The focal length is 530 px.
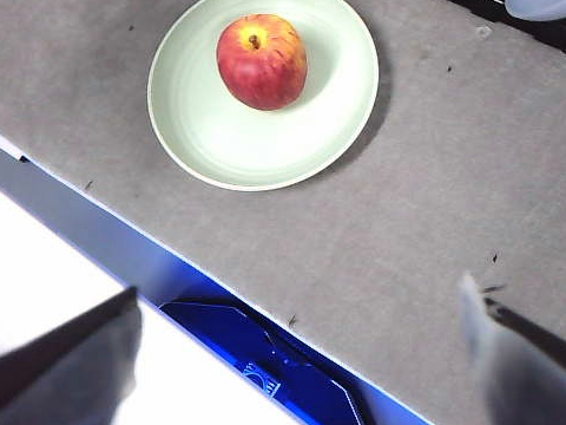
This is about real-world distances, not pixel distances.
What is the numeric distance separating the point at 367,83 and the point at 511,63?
0.123 metres

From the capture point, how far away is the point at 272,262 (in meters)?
0.433

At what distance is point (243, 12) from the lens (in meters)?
0.486

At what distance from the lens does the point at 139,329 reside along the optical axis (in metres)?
0.128

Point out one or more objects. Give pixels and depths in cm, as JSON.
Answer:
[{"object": "plate", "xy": [214, 137], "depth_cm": 46.3}]

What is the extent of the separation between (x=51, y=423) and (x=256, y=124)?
385mm

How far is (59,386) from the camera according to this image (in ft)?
0.309

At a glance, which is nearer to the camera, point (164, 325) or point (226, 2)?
point (164, 325)

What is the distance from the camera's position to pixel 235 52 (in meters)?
0.406

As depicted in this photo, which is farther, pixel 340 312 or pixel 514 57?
pixel 514 57

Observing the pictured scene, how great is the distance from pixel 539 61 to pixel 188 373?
0.380 metres

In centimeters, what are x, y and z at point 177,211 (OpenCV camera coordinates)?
(-9.0, -0.1, 45.8)

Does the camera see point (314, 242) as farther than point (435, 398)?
Yes

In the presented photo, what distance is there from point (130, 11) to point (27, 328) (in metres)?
0.305

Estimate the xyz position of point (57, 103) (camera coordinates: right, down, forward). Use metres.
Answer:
(-0.211, -0.102, 0.506)

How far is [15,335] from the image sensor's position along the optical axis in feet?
1.464

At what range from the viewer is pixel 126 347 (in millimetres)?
120

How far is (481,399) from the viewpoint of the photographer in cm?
38.0
